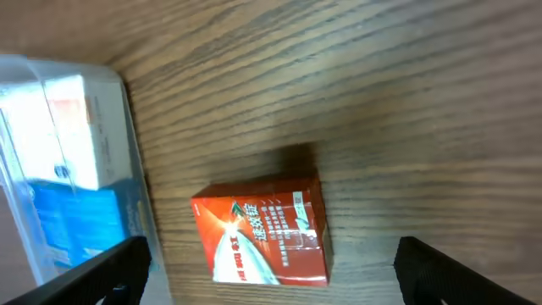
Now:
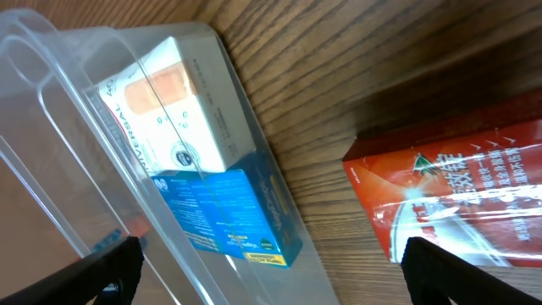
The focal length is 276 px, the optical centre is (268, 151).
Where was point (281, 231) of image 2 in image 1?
hidden
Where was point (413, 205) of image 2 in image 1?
[230, 236]
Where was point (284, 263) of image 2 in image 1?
hidden
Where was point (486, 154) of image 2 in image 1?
[267, 208]
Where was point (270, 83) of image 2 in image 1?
[156, 129]
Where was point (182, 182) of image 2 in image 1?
[53, 192]
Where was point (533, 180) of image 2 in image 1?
[290, 227]
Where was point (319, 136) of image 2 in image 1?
[185, 177]
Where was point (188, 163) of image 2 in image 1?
[64, 176]
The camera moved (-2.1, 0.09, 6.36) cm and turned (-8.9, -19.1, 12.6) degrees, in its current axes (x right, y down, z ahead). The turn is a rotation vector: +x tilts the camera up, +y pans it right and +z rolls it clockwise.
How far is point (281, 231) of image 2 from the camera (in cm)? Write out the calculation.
Same point in image 1: hidden, so can't triangulate
Estimated depth ≈ 18.9 cm
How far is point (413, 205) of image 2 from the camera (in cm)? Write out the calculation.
Same point in image 1: (230, 236)
Lens distortion: small
Without the rotation = (230, 236) rotated by (8.9, 19.1, -12.6) degrees = (337, 188)
Disparity in x = 337 - 413 = -76 px
Pixels from centre = 337 - 268 = 69 px
Depth = (focal length * move right - pixels from centre * move ahead) / disparity = (276 * (-2.1) - 69 * 6.36) / (-76) = (-579.6 - 438.84) / (-76) = -1018.44 / (-76) = 13.4 cm
